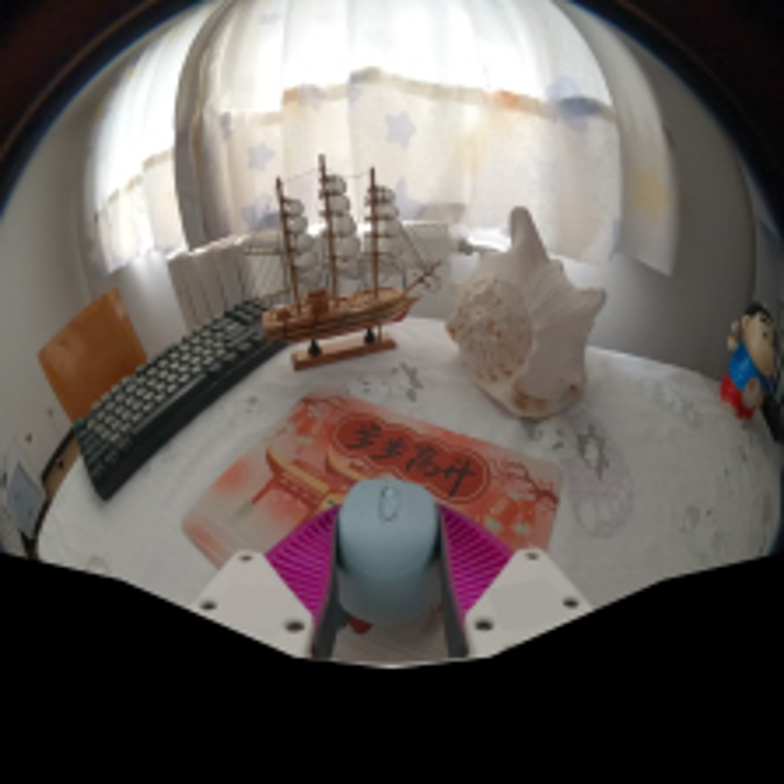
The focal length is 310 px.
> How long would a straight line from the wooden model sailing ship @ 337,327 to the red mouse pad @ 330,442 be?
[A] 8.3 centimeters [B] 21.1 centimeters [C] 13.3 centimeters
[C] 13.3 centimeters
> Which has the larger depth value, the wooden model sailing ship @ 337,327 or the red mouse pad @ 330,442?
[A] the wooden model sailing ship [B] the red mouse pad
[A] the wooden model sailing ship
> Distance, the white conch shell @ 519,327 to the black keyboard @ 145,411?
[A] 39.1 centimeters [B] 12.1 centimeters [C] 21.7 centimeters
[A] 39.1 centimeters
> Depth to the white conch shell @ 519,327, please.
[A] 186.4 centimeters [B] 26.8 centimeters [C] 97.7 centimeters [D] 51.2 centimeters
[B] 26.8 centimeters
